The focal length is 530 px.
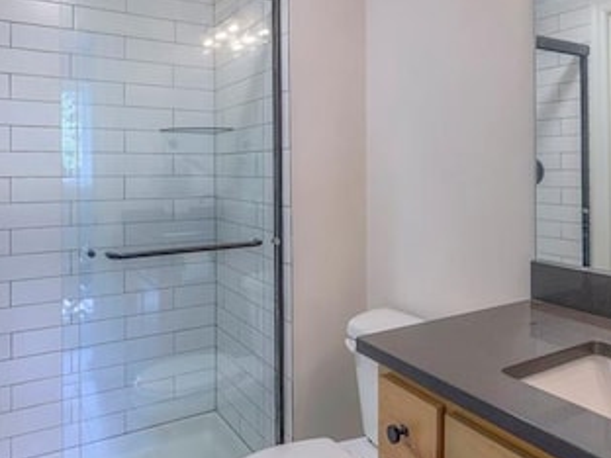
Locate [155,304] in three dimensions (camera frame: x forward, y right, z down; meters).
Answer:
(2.29, -0.57, 0.28)

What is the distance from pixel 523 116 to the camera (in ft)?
4.47

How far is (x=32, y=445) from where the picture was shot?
2448 mm

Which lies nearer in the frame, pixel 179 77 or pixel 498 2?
pixel 498 2

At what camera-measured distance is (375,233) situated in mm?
2028

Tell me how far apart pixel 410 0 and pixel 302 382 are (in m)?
1.39

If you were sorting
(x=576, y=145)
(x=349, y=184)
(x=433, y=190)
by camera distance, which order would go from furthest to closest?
(x=349, y=184)
(x=433, y=190)
(x=576, y=145)

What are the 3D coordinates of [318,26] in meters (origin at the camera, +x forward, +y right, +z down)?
(1.89, 0.05, -0.75)

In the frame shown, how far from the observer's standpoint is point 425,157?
1726 millimetres

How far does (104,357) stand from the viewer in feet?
7.51

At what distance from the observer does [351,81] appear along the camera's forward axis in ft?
6.50

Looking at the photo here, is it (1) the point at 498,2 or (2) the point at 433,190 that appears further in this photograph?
(2) the point at 433,190

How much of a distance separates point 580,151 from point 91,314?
1838mm

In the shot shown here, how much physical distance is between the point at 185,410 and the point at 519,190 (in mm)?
1616

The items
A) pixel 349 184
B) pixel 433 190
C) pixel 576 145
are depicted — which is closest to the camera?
pixel 576 145

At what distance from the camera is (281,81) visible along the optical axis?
6.29 ft

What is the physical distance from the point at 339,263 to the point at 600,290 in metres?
1.01

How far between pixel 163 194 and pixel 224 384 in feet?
2.71

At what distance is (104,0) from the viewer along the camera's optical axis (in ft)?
6.48

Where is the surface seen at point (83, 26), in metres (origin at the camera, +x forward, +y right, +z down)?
(1.99, -0.78, -0.74)

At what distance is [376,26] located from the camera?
1902mm

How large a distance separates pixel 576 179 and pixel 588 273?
0.24 m

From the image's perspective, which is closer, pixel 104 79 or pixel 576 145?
pixel 576 145
